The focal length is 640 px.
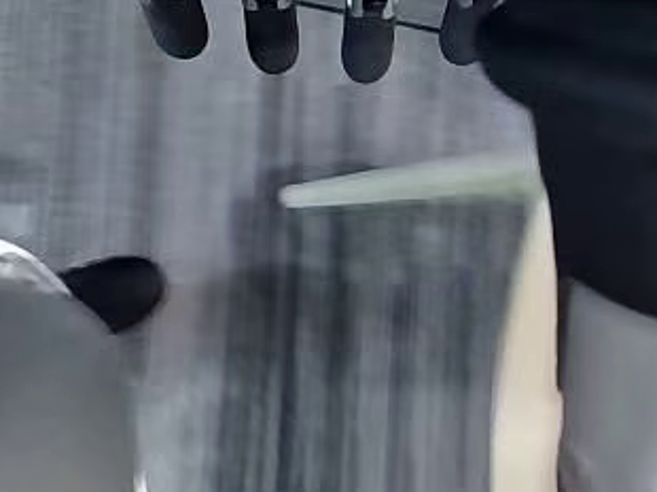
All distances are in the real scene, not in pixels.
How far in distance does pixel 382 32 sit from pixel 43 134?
19.70 inches

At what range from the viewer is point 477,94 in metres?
0.762

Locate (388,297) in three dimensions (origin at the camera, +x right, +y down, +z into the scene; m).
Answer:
(0.066, 0.056, 0.703)

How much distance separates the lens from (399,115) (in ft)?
2.358

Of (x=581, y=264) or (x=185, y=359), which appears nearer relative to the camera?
(x=581, y=264)

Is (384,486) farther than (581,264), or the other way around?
(384,486)

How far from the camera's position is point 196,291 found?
62.7 centimetres

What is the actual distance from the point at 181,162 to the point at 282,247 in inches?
5.25

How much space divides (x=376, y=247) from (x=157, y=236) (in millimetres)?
232

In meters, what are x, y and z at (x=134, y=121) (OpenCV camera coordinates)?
(-0.187, -0.120, 0.611)

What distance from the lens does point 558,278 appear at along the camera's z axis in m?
0.074

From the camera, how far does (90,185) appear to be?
23.40 inches

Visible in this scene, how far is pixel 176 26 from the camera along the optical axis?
163 mm

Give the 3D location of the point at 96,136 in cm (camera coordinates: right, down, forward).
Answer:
(-21.8, -10.3, 59.7)

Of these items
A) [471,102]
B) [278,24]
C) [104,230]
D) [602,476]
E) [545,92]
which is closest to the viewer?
[545,92]

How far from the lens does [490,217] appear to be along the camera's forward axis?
75.9 centimetres

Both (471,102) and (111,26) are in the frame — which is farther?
(471,102)

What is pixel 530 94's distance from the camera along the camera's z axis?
60 millimetres

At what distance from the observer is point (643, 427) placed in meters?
0.073

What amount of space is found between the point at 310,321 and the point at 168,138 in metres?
0.234

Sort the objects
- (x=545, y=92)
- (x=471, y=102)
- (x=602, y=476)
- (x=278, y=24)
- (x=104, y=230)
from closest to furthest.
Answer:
(x=545, y=92)
(x=602, y=476)
(x=278, y=24)
(x=104, y=230)
(x=471, y=102)

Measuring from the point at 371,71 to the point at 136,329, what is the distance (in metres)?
0.488

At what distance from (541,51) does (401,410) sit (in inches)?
26.73
